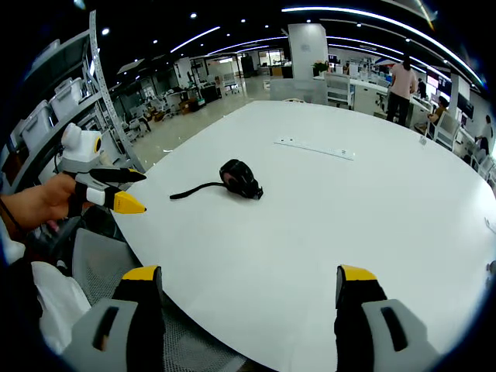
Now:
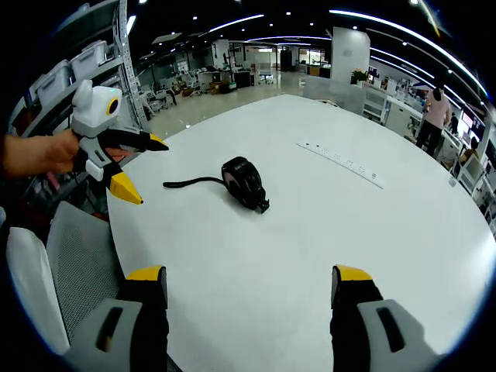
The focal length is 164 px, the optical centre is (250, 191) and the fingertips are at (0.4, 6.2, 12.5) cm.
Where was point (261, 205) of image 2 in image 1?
[257, 193]
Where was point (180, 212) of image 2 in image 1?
[190, 217]
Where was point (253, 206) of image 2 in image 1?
[251, 195]
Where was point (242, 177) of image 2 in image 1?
[238, 173]
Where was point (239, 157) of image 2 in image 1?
[232, 160]
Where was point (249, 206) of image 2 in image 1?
[248, 196]
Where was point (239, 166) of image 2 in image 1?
[234, 166]
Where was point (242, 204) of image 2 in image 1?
[242, 196]
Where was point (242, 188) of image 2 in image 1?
[240, 182]
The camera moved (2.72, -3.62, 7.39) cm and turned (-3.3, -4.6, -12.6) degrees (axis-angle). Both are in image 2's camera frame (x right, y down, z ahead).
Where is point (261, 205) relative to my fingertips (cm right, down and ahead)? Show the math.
Same point in image 1: (257, 193)
Lens distortion: small
With the camera's turn undone = (257, 193) rotated by (3.3, 4.6, 12.6) degrees = (271, 187)
Parallax in y = 187 − 205 = -18 px
Pixels from centre = 187 − 191 = -4 px
Depth = (focal length × move down − pixels from centre × move ahead) / parallax = (164 × (-3.62) − (-4) × 7.39) / (-18) = (-593.68 − (-29.56)) / (-18) = -564.12 / (-18) = 31.3 cm
Right of the camera ≈ 2.0 cm
Down from the camera ≈ 2.8 cm
From the fingertips = (right, down, depth) − fingertips = (2.0, 2.8, 31.3) − (0.4, 6.2, 12.5) = (1.6, -3.4, 18.8) cm
If I closed now, would that point be between the fingertips? no
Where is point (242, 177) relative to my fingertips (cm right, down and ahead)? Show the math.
Same point in image 1: (238, 173)
Lens distortion: small
With the camera's turn undone = (238, 173) rotated by (3.3, 4.6, 12.6) degrees = (256, 163)
Parallax in x = 256 − 242 = 14 px
Pixels from centre = 256 − 250 = 6 px
Depth = (focal length × move right − pixels from centre × move ahead) / parallax = (164 × 2.72 − 6 × 7.39) / 14 = (446.08 − 44.34) / 14 = 401.74 / 14 = 28.7 cm
Right of the camera = (x − centre x) × depth / focal length = (242 − 250) × 28.7 / 164 = -1.4 cm
Down from the camera = (y − centre y) × depth / focal length = (177 − 191) × 28.7 / 164 = -2.5 cm
From the fingertips = (right, down, depth) − fingertips = (-1.4, -2.5, 28.7) − (0.4, 6.2, 12.5) = (-1.8, -8.7, 16.2) cm
If I closed now, would that point be between the fingertips? no
